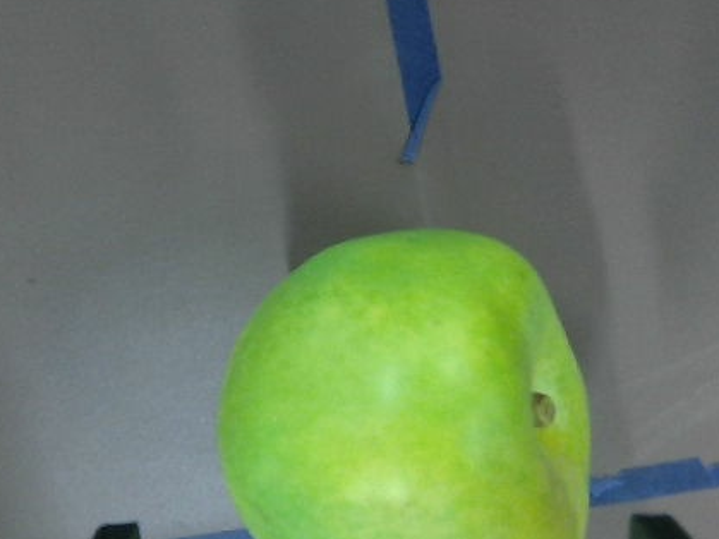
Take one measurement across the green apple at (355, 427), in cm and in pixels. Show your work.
Real size ≈ 7.6 cm
Edges: (220, 427), (587, 427)
Size in the image = 587 − 220 = 367 px
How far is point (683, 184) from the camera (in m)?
0.198
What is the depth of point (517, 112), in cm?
19.8
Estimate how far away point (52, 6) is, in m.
0.202
